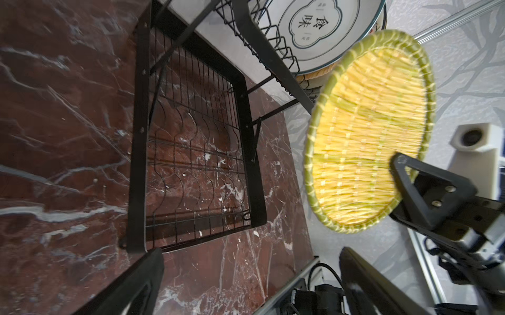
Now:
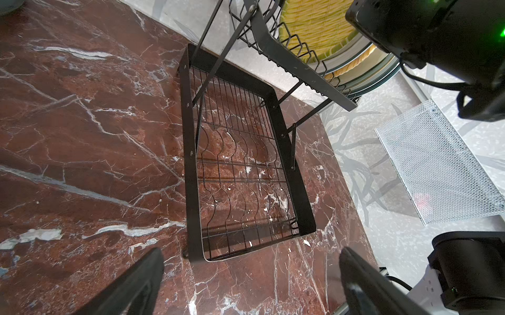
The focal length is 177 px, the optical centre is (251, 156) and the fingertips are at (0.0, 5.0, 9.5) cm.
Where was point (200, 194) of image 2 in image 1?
[148, 178]
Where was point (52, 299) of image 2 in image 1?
out of view
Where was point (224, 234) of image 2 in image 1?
[172, 223]
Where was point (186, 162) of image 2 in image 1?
[134, 139]
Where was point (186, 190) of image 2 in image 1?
[131, 171]
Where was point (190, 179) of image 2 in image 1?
[138, 159]
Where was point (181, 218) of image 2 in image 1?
[121, 203]
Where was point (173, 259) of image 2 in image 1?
[106, 249]
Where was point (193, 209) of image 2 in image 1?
[138, 193]
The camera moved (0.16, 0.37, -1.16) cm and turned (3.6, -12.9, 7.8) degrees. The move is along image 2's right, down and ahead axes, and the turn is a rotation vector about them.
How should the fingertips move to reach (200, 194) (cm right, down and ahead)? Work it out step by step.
In image 1: (148, 178)
Lens distortion: small
With the camera's turn undone = (148, 178) rotated by (-3.6, 12.9, -7.8) degrees = (199, 197)
Shift in y = 197 - 194 = 3 px, too small to triangulate
Estimated depth ≈ 34.0 cm
Right of the camera ≈ -9.7 cm
Down from the camera ≈ 6.9 cm
From the fingertips = (right, down, depth) - fingertips = (-9.7, 6.9, 34.0) - (0.0, 5.0, 9.5) = (-9.7, 1.9, 24.5) cm
If I closed now, would that point be between the fingertips? no
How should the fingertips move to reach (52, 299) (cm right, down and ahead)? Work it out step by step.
In image 1: out of view, so can't triangulate
Estimated depth ≈ 18.6 cm
Right of the camera ≈ -21.0 cm
Down from the camera ≈ 14.1 cm
From the fingertips = (right, down, depth) - fingertips = (-21.0, 14.1, 18.6) - (0.0, 5.0, 9.5) = (-21.0, 9.1, 9.1) cm
If I closed now, would that point be between the fingertips? no
